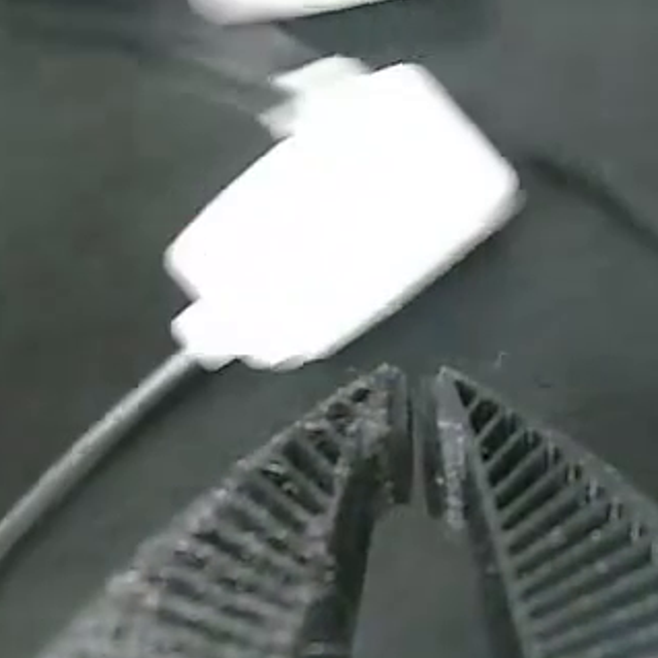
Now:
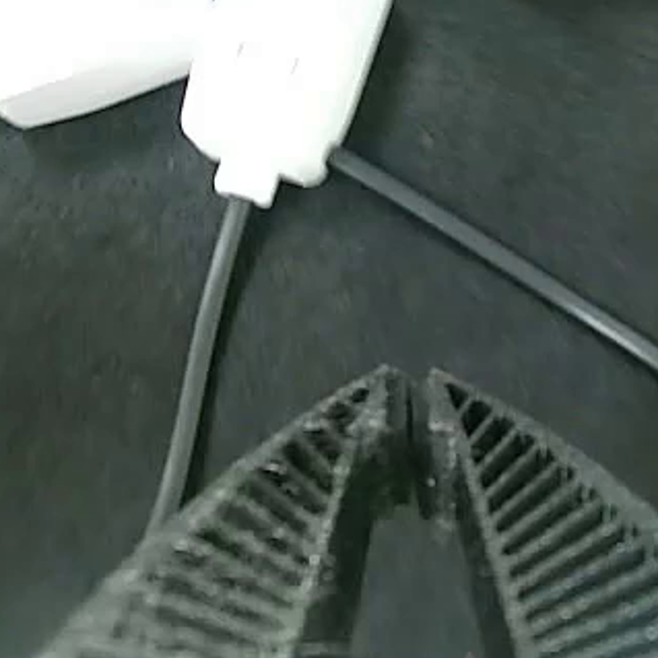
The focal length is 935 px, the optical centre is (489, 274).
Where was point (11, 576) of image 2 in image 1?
[187, 496]
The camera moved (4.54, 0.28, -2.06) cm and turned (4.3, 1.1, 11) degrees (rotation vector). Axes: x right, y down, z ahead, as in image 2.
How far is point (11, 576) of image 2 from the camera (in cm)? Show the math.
Same point in image 1: (187, 496)
Lens distortion: small
Corrected for the turn = (187, 496) rotated by (-4.3, -1.1, -11) degrees = (216, 630)
Disparity in x = 216 − 11 = 205 px
Pixels from centre = 216 − 489 = -273 px
Depth = (focal length × move right − pixels from centre × move ahead) ÷ disparity = (935 × 4.54 − (-273) × (-2.06)) ÷ 205 = (4244.9 − 562.38) ÷ 205 = 3682.52 ÷ 205 = 18.0 cm
